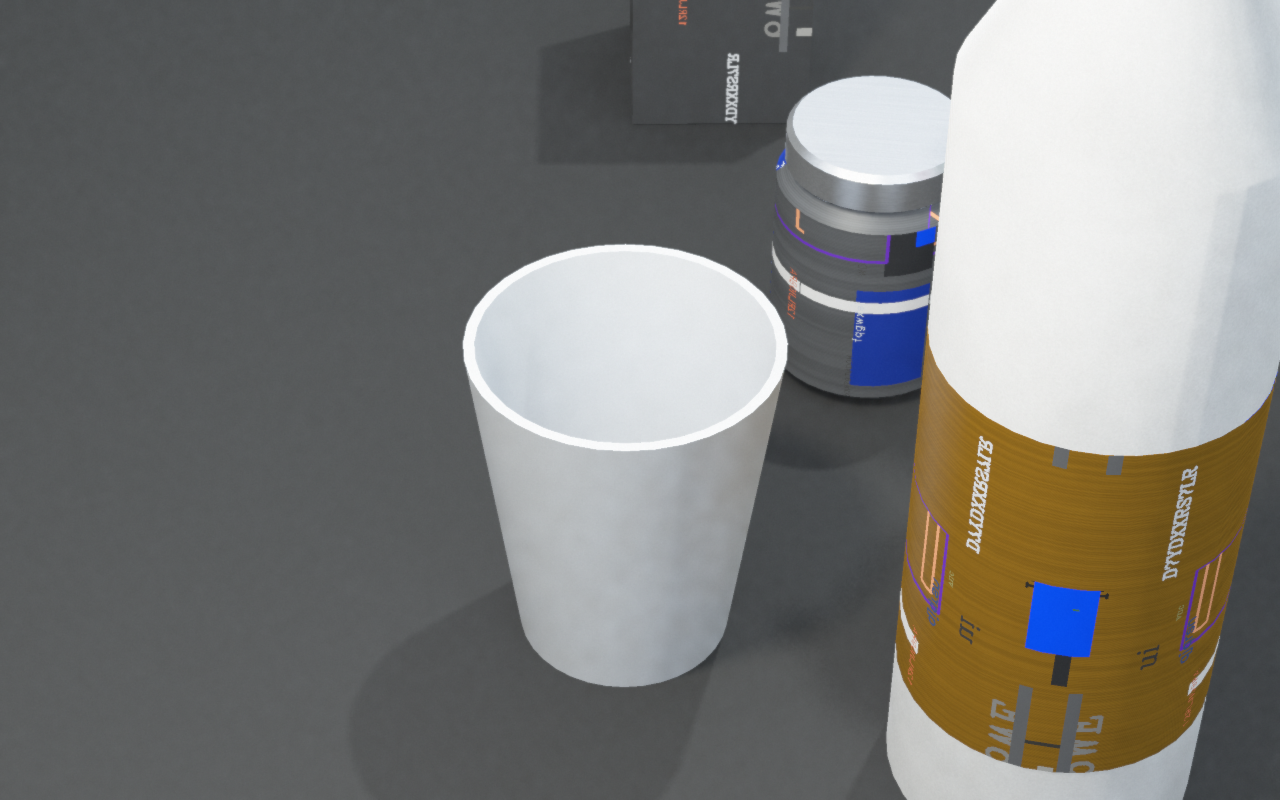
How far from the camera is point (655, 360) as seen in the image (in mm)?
785

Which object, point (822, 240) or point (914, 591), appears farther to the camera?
point (822, 240)

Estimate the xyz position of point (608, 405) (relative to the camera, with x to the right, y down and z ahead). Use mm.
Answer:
(-10, 2, 795)

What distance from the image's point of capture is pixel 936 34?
1.053 metres

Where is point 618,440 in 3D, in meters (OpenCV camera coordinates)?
(-0.007, 0.013, 0.802)

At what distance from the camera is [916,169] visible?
0.820 m

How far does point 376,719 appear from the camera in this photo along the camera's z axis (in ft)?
2.522

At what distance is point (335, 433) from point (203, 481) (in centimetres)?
4.7

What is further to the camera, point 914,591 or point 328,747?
point 328,747

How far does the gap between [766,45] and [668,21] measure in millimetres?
39

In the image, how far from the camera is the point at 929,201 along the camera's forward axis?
0.827 metres

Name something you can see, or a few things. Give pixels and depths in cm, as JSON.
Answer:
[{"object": "cup", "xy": [621, 513], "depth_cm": 71.9}]

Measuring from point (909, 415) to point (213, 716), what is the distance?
0.842 feet

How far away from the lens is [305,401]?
877 millimetres

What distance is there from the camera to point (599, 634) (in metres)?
0.761

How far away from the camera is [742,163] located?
98.4 centimetres

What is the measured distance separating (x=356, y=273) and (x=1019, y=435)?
35.9 centimetres

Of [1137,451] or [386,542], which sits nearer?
[1137,451]
